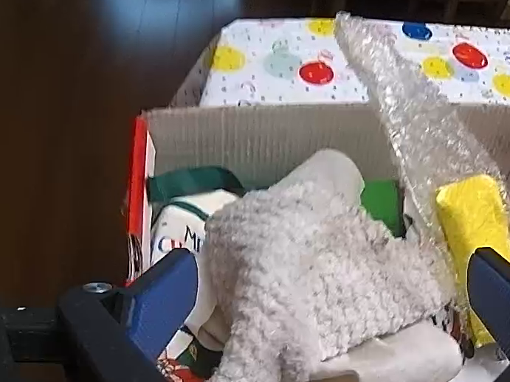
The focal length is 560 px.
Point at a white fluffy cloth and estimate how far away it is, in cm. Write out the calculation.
Location: (311, 278)
Endpoints: (239, 200), (332, 356)
Size in the image = √((332 − 239)² + (356 − 200)²) = 182 px
Physical size ≈ 8.1 cm
Depth = focal length × physical size / size in the image = 560 × 8.1 / 182 = 24.9 cm
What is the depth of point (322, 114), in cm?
35.3
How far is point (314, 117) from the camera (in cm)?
35.2
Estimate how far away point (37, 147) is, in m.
1.375
